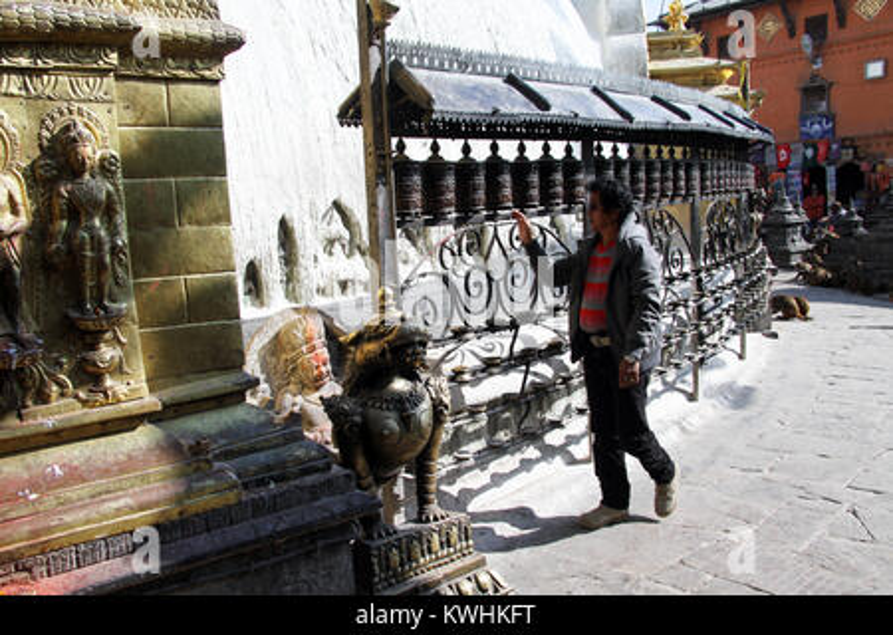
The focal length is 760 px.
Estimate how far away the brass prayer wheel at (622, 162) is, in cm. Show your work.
Edge pixels: (618, 144), (622, 184)
Actual size ≈ 31.0 cm
Size in pixels = sqrt((622 - 618)^2 + (184 - 144)^2) = 40 px
Depth = focal length * actual size / size in pixels = 760 * 31.0 / 40 = 589.0 cm
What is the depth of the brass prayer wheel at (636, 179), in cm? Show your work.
Edge pixels: (637, 158), (637, 201)
Actual size ≈ 35.7 cm
Size in pixels = 201 - 158 = 43 px
Depth = focal length * actual size / size in pixels = 760 * 35.7 / 43 = 631.0 cm
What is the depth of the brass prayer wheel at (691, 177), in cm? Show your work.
Edge pixels: (692, 160), (694, 198)
Actual size ≈ 35.8 cm
Size in pixels = sqrt((694 - 692)^2 + (198 - 160)^2) = 38 px
Depth = focal length * actual size / size in pixels = 760 * 35.8 / 38 = 716.0 cm
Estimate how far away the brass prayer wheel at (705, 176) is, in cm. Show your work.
Edge pixels: (705, 159), (707, 196)
Actual size ≈ 36.8 cm
Size in pixels = sqrt((707 - 705)^2 + (196 - 159)^2) = 37 px
Depth = focal length * actual size / size in pixels = 760 * 36.8 / 37 = 755.9 cm
